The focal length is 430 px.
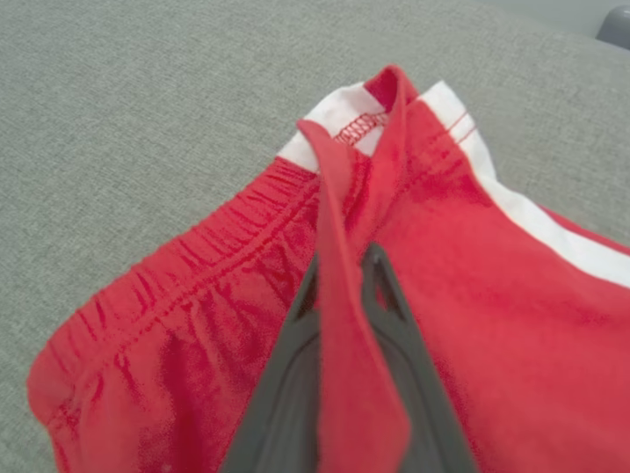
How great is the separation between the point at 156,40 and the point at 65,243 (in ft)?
0.42

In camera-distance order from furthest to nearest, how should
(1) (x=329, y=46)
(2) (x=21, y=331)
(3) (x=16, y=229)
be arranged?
(1) (x=329, y=46), (3) (x=16, y=229), (2) (x=21, y=331)

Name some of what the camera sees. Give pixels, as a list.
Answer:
- waistband (188, 258)

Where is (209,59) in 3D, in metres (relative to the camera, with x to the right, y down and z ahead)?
(-0.055, -0.093, 0.227)

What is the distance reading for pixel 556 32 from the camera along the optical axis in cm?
25.1

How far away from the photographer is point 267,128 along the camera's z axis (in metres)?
0.20

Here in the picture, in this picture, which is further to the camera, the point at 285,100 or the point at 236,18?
the point at 236,18

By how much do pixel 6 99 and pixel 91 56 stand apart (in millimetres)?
46

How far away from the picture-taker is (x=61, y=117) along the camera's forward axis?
0.688 ft

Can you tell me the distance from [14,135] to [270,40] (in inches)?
5.20

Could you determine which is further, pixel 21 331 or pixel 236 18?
pixel 236 18

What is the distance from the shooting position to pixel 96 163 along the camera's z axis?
193 mm

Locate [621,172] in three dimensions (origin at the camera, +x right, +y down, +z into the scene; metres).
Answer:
(0.135, -0.028, 0.176)

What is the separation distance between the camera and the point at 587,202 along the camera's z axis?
169 mm

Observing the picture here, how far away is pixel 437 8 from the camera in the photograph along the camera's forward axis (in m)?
0.26

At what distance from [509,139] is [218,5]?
185mm

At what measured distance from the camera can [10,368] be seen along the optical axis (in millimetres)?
152

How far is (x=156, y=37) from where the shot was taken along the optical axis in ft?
0.79
